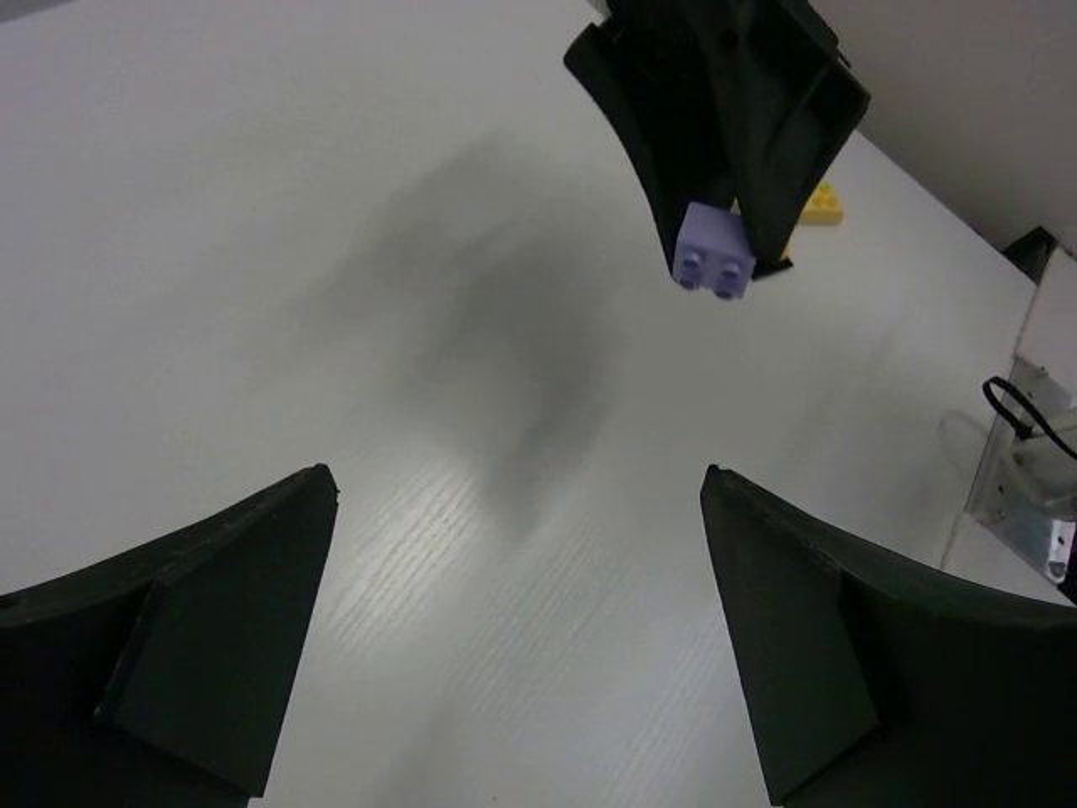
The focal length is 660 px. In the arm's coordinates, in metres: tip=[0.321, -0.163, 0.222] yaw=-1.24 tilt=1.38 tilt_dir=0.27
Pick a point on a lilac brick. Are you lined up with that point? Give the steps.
Lilac brick: at (712, 260)
Going straight down, the gripper lands at: (409, 639)
Error right in the image ~ 0.093 m
Error up in the image ~ 0.125 m
Image right, in the arm's axes = (cos(yaw), sin(yaw)) = (cos(-1.24), sin(-1.24)) = (0.325, -0.946)
Image up, in the arm's axes = (-sin(yaw), cos(yaw)) = (0.946, 0.325)
Move = error right * image right + error up * image up = 0.093 * (0.325, -0.946) + 0.125 * (0.946, 0.325) = (0.148, -0.047) m
Goal = tip + move = (0.321, -0.163) + (0.148, -0.047) = (0.469, -0.210) m
Distance to move = sqrt(0.148**2 + (-0.047)**2) = 0.155 m
Lined up (within 0.02 m)? 0.155 >= 0.02, so no
